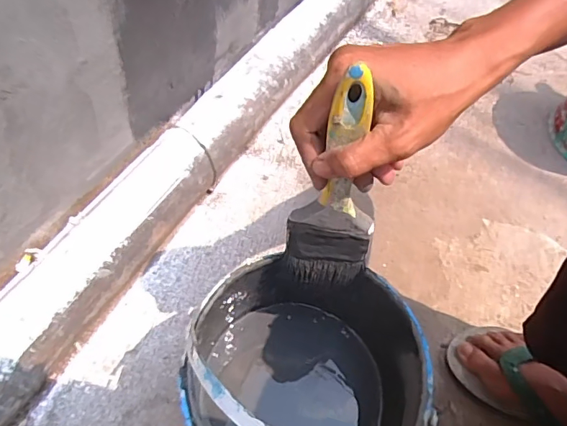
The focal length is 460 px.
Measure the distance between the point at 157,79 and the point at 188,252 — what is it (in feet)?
0.70

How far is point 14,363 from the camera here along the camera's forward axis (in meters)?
0.43

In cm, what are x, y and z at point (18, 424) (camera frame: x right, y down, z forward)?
(-26.4, 21.0, 46.1)

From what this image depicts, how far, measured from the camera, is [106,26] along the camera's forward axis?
430 mm

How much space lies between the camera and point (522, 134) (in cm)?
76.6

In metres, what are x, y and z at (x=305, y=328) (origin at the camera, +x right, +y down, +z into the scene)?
(0.022, 0.115, 0.461)

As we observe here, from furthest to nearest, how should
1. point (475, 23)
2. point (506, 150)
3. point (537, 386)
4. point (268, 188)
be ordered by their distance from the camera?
point (506, 150) → point (268, 188) → point (537, 386) → point (475, 23)

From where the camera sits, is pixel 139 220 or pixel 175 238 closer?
pixel 139 220

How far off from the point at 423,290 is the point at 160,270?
33.0 cm

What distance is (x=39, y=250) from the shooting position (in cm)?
48.9

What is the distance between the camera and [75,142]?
46.6cm

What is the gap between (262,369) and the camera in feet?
1.43

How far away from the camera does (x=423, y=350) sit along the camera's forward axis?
353 millimetres

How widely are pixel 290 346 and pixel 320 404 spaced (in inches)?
2.33

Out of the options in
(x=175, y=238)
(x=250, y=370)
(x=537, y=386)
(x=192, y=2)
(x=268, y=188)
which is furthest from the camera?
(x=268, y=188)

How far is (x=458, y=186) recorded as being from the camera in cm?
68.2

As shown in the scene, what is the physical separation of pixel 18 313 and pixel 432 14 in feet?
2.95

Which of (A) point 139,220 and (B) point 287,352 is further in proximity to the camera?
(A) point 139,220

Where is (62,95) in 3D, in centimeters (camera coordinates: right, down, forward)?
(-20.2, -10.8, 42.3)

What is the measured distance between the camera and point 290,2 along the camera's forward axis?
2.507ft

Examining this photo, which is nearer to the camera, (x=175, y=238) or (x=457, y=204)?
(x=175, y=238)

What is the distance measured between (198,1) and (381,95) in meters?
0.37

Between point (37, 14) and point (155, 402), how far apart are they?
383 mm
